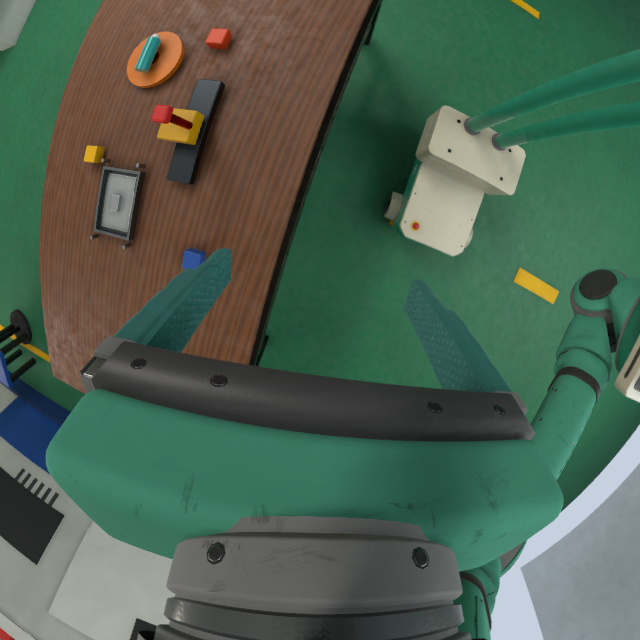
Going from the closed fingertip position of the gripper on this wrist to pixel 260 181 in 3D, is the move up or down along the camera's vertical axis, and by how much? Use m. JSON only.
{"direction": "up", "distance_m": 0.309}

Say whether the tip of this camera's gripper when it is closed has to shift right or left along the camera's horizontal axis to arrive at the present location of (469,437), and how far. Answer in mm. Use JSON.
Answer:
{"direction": "right", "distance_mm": 39}

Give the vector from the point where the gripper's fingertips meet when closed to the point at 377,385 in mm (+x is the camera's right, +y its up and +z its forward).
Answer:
(15, -48, -126)

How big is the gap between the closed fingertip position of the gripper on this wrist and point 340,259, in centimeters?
141.6

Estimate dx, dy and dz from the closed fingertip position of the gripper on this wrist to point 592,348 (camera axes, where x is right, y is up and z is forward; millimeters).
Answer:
(395, -71, 95)

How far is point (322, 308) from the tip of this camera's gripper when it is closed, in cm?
149.6

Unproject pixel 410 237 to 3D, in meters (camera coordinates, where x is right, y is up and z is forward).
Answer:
(0.424, 0.387, 1.310)

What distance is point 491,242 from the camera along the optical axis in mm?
1508

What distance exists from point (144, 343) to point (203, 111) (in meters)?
0.73

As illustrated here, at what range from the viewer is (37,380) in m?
2.08

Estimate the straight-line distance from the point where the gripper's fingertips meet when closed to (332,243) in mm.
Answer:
1400

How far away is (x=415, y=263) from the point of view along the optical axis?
62.23 inches

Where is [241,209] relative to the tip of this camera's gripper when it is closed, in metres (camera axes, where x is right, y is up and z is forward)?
(-0.198, 0.247, 0.484)

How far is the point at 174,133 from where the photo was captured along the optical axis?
0.53 metres

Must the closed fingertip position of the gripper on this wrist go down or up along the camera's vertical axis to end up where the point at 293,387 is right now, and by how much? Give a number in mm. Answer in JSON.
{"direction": "down", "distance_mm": 47}

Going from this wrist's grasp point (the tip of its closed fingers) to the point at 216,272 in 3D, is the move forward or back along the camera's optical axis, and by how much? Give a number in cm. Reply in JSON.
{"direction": "back", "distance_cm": 3.8}

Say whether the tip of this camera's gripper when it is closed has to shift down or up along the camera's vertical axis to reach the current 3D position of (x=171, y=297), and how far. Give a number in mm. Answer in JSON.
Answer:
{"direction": "down", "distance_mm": 19}

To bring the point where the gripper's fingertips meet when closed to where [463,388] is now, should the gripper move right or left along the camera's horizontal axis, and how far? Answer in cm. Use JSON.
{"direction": "right", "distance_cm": 6.2}

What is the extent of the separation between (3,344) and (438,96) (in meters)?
4.49

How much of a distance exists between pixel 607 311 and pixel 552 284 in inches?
68.13
